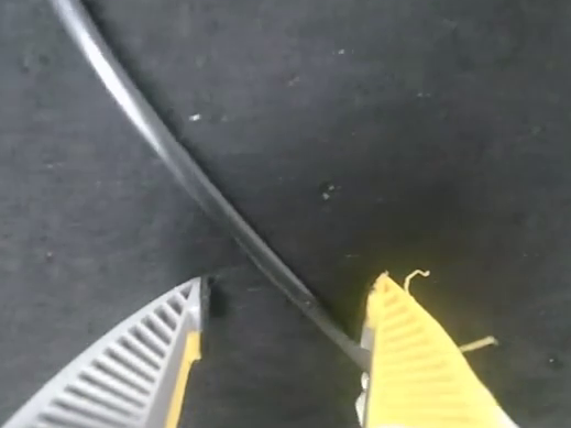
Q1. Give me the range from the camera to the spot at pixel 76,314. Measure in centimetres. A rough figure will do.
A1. 11 cm

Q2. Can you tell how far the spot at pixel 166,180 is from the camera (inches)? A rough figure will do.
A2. 4 in

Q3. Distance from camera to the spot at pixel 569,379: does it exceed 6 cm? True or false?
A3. True

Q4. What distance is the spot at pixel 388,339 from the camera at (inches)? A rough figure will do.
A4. 4 in

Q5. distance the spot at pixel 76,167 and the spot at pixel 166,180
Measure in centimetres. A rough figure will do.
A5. 2 cm

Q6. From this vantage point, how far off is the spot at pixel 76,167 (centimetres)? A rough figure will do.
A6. 10 cm

